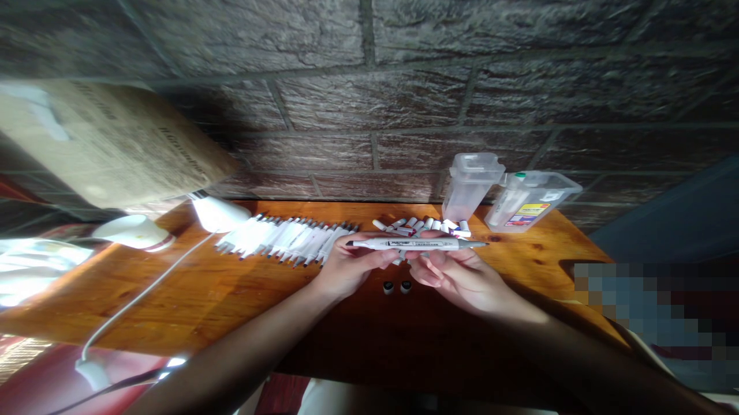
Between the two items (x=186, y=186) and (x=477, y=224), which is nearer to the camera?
(x=186, y=186)

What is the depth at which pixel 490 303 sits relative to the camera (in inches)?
6.94

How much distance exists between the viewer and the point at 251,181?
0.478 meters

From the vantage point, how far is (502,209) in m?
0.346

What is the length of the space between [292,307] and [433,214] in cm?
34.7

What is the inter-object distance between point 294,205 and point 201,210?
17.9 centimetres

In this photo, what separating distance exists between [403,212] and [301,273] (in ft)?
0.876

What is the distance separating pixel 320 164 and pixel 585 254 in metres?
0.548

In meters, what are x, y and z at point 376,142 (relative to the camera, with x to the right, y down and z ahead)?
(0.006, -0.174, 0.356)

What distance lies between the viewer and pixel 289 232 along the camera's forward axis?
38.6cm

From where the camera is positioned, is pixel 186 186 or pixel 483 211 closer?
pixel 186 186

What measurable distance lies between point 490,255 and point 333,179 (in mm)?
389

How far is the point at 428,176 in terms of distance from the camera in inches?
16.19

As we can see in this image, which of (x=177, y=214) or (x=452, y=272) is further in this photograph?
(x=177, y=214)

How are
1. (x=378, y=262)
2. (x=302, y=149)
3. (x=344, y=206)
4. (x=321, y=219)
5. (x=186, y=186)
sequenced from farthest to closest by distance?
(x=344, y=206), (x=321, y=219), (x=302, y=149), (x=186, y=186), (x=378, y=262)

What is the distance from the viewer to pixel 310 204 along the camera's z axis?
1.583ft

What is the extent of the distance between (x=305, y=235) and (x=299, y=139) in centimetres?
25.9

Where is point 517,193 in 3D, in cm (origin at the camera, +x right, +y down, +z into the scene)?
(24.5, -3.7, 31.3)

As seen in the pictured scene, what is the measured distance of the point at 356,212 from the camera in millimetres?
452

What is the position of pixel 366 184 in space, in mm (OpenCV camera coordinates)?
(-16, -82, 449)

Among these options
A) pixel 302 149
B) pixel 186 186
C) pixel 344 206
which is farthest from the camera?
pixel 344 206

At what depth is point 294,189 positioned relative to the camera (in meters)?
0.489

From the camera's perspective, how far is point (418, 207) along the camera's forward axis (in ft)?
1.473
